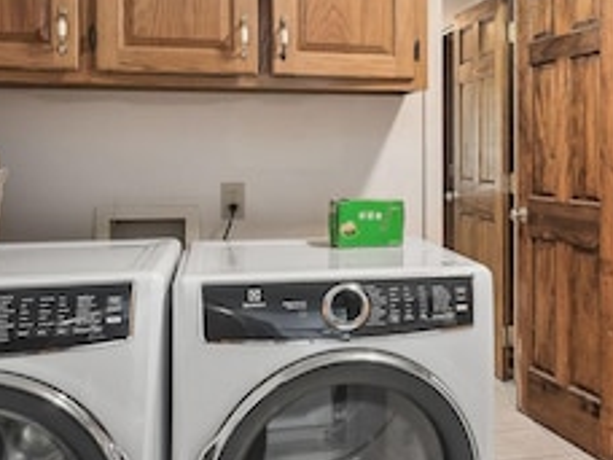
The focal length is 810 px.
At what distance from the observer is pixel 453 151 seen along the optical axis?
479 centimetres

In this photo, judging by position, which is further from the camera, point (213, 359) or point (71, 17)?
point (71, 17)

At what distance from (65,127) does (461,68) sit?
260 cm

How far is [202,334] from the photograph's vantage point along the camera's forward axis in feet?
5.48

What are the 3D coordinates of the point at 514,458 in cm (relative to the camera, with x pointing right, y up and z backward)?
(85, -92, -323)

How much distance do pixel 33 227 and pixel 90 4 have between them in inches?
28.4

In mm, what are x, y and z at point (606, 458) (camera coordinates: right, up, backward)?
(1163, -882, -3030)

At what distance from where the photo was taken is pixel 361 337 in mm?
1685

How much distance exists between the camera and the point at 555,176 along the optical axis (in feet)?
10.9

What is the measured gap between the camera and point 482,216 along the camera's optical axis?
432cm

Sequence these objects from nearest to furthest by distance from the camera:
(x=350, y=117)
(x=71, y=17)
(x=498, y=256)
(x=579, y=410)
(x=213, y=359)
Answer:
1. (x=213, y=359)
2. (x=71, y=17)
3. (x=350, y=117)
4. (x=579, y=410)
5. (x=498, y=256)

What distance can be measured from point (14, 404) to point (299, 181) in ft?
4.13

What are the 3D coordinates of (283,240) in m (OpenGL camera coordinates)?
(-0.05, -0.03, -2.44)

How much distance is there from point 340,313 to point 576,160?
184cm

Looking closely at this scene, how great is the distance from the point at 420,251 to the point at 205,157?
89 centimetres

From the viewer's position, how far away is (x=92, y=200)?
261 cm

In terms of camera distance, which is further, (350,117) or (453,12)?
(453,12)

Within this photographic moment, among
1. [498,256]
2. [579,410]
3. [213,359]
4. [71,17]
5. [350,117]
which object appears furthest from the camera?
[498,256]

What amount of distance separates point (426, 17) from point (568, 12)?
116 cm

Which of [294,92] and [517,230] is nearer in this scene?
[294,92]

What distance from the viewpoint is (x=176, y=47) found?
89.9 inches

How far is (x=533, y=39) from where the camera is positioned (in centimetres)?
350

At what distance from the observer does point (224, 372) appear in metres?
1.67
